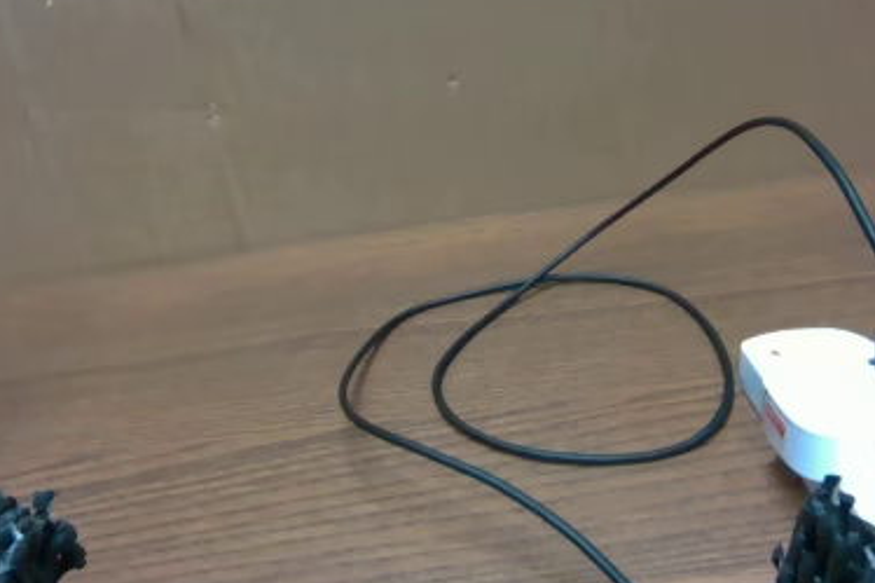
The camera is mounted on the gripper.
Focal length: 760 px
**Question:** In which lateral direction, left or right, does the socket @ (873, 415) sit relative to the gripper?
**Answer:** Right.

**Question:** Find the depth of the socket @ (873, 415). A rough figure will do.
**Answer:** 0.28 m.

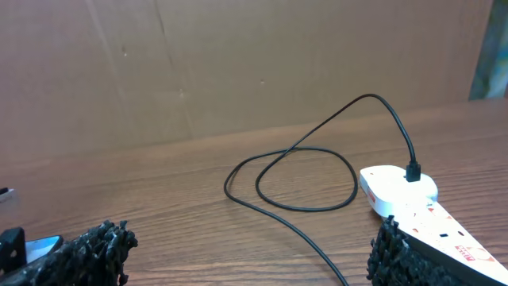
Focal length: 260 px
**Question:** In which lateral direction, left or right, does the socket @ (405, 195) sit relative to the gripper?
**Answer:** Right.

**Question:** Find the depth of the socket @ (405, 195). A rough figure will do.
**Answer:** 0.28 m.

